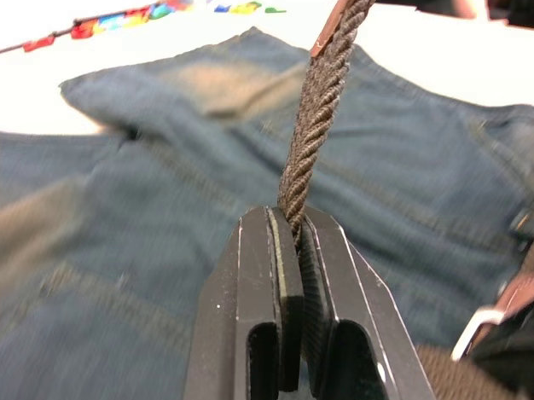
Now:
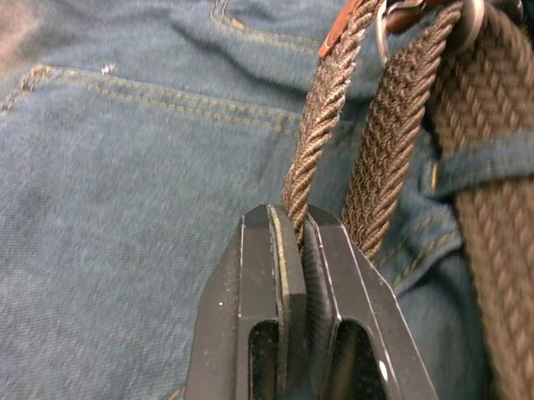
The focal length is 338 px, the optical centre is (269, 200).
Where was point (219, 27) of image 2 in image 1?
hidden
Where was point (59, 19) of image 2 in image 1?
[95, 221]
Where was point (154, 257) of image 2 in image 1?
out of view
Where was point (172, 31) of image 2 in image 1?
[189, 252]
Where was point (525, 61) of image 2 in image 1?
out of view
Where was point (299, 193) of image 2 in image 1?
moved
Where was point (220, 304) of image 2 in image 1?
on the gripper
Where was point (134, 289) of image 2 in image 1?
out of view
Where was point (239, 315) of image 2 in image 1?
on the gripper
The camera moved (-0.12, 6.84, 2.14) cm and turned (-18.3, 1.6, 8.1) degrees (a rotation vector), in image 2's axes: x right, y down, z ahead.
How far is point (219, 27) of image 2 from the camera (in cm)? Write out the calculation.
Match in image 1: hidden, so can't triangulate
Depth ≈ 18.1 cm
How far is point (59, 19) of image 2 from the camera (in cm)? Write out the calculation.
Match in image 1: (95, 221)
Lens distortion: small
Corrected for the turn = (95, 221) rotated by (18.3, -1.6, -8.1) degrees = (76, 137)
Parallax in y = 137 − 19 = 118 px
Pixels from centre = 137 − 200 = -63 px
Depth = (focal length × move down − pixels from centre × move ahead) / parallax = (338 × 6.84 − (-63) × 2.14) / 118 = (2311.92 − (-134.82)) / 118 = 2446.74 / 118 = 20.7 cm
